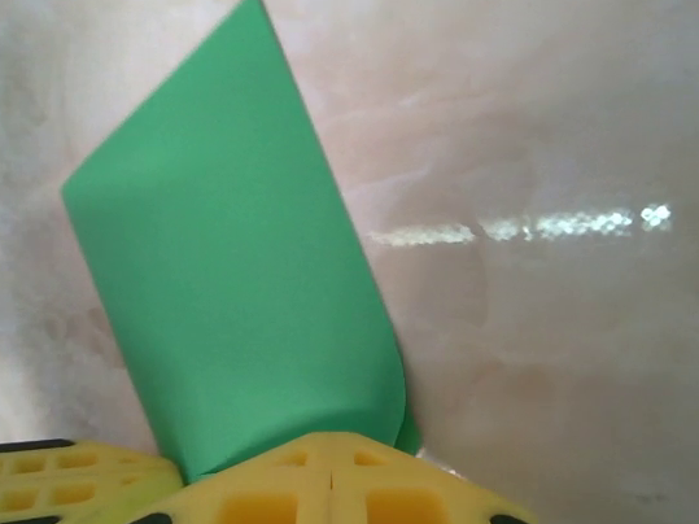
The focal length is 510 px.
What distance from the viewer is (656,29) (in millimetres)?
67

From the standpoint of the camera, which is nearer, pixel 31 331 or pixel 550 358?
pixel 550 358

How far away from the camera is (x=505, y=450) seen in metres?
0.088

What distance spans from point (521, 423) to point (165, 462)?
10.9 centimetres

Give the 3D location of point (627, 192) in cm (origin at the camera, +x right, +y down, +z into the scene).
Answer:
(3.9, -1.0, 7.2)

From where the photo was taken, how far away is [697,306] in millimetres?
69

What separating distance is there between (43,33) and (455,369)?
15.9cm

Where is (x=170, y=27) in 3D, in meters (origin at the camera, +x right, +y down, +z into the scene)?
(-0.043, -0.056, 0.121)

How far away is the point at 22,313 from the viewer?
7.67 inches

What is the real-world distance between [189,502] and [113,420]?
0.384 ft

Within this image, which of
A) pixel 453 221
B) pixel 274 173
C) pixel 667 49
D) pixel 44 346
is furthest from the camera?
pixel 44 346

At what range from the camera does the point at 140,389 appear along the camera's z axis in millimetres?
152

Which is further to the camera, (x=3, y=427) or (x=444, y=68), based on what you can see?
(x=3, y=427)

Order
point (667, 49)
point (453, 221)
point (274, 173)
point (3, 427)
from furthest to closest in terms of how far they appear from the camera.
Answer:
1. point (3, 427)
2. point (274, 173)
3. point (453, 221)
4. point (667, 49)

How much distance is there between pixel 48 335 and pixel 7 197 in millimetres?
55

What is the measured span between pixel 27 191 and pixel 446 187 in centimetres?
16.0

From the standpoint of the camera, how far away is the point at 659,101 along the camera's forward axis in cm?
6.8

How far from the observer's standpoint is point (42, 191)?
0.171 metres

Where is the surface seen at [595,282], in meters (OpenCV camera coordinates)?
(0.036, 0.003, 0.076)

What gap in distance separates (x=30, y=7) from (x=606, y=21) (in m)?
0.169

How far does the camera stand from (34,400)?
0.202m

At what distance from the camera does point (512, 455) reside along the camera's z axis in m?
0.087

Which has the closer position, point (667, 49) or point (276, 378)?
point (667, 49)
